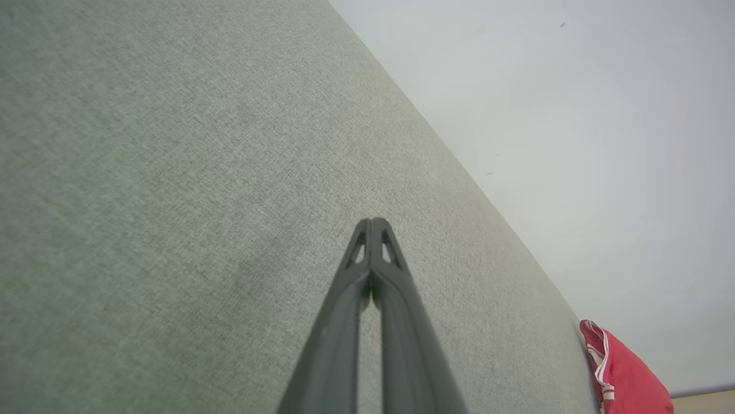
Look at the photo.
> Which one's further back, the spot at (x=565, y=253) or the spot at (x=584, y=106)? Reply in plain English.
The spot at (x=565, y=253) is further away.
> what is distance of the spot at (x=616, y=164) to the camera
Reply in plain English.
About 55.9 cm from the camera.
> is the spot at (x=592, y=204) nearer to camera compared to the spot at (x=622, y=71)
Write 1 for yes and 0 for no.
0
